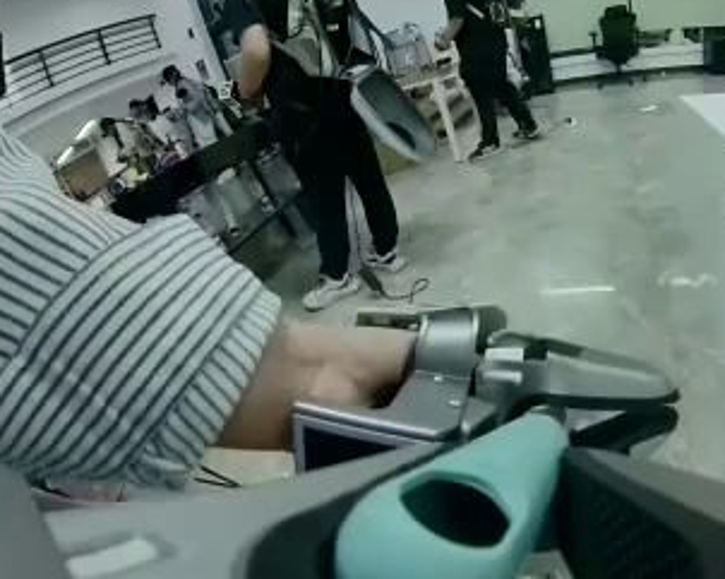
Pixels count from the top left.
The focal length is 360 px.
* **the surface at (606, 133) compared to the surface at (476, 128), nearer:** The surface at (606, 133)
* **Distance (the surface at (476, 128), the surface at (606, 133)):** 1.42 m
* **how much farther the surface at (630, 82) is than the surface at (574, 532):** 3.19 m
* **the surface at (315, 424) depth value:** 0.14 m
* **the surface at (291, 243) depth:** 2.71 m
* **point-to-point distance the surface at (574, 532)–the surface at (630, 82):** 5.23 m
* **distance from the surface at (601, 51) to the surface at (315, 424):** 5.58 m
